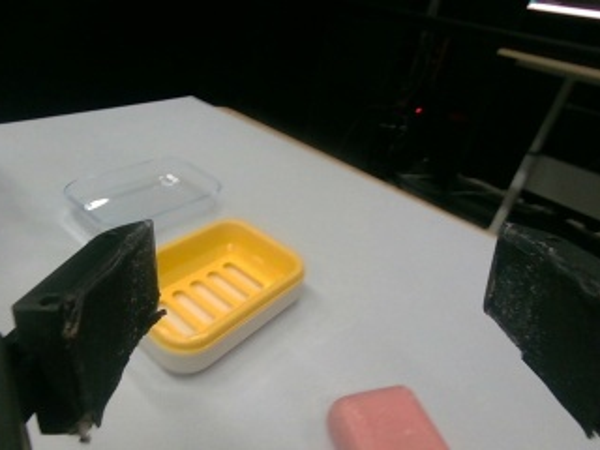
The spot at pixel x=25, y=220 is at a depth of 363 millimetres.
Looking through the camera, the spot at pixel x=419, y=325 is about 338 millimetres away.
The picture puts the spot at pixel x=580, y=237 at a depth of 1923 millimetres.
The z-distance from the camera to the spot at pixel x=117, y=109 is 632 millimetres.
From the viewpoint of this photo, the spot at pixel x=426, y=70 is 1878 millimetres away.
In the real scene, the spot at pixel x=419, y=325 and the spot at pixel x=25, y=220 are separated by 362 millimetres, point to point.
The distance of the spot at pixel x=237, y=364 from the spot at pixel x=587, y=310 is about 237 millimetres.
